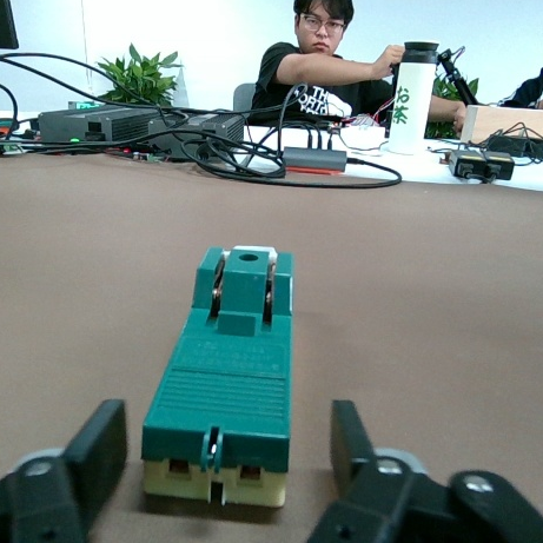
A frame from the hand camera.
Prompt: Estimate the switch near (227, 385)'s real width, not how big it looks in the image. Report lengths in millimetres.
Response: roughly 43 mm

